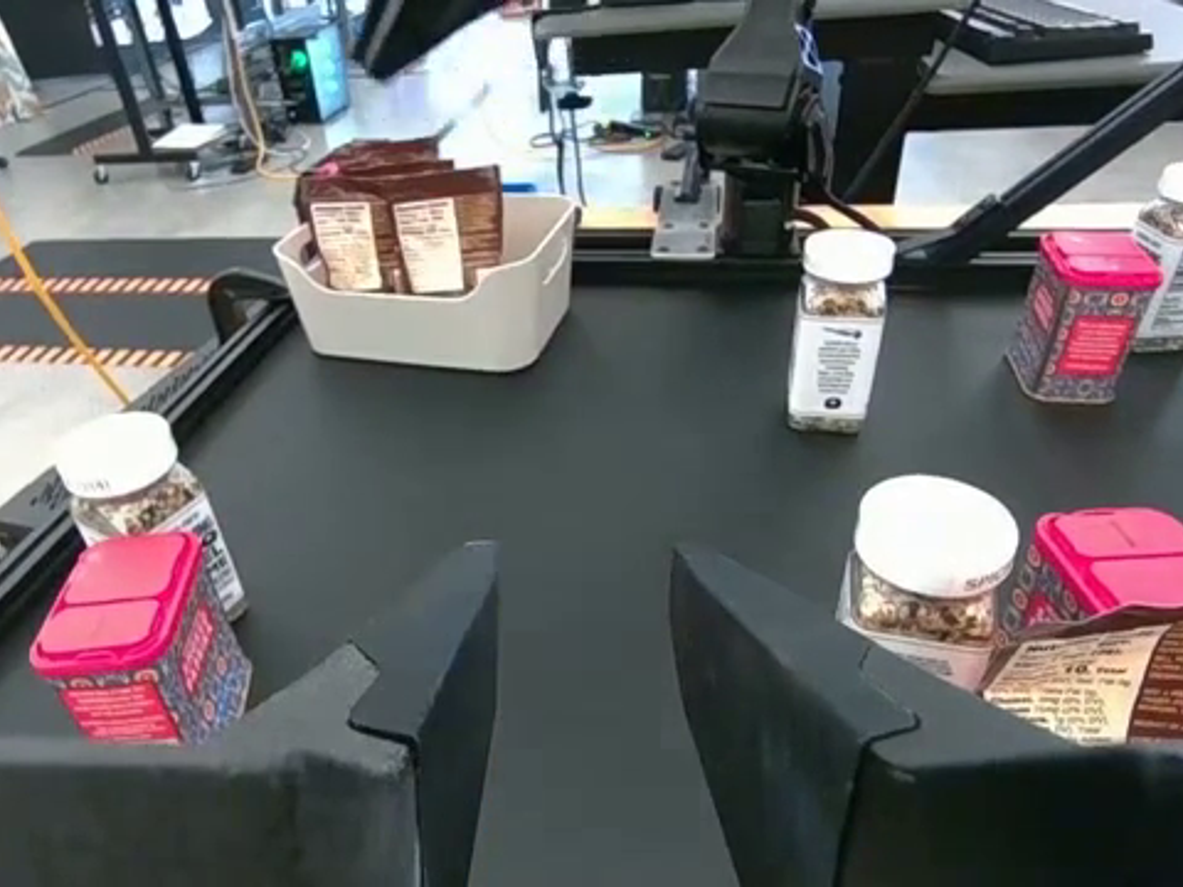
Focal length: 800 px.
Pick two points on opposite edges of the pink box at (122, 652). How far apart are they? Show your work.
Real size ≈ 6.8 cm
Opposite edges: (52, 681), (221, 612)
Size in pixels = √((221 - 52)² + (681 - 612)²) = 183 px
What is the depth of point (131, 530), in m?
0.321
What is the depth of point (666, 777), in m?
0.299
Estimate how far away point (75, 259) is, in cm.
335.9
